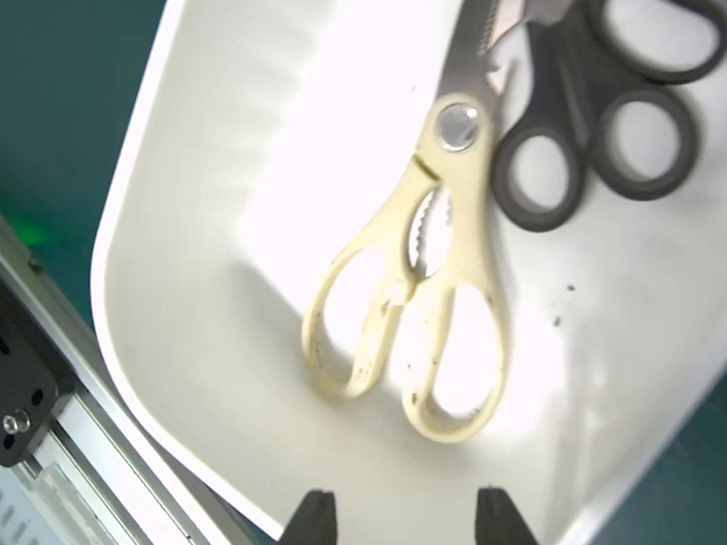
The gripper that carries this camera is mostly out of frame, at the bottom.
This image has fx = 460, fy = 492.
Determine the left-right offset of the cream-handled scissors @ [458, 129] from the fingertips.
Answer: Right by 2.3 cm
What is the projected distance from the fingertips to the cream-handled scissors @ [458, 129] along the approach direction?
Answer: 11.4 cm
